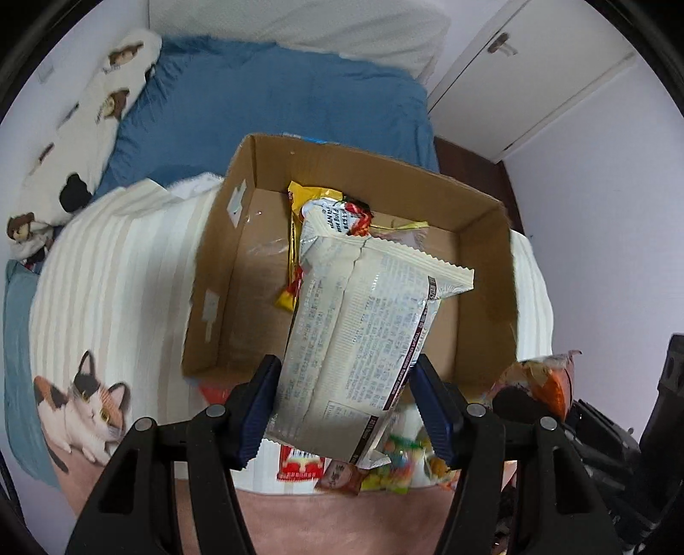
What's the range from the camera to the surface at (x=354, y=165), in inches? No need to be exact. 11 inches.
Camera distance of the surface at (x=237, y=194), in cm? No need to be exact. Roughly 25 centimeters.
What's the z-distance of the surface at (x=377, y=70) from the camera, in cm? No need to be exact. 92 centimeters.
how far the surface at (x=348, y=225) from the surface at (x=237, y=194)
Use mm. It's about 129 millimeters.
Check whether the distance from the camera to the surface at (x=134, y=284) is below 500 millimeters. Yep.
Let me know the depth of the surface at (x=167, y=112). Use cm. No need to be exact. Estimated at 62 centimeters.
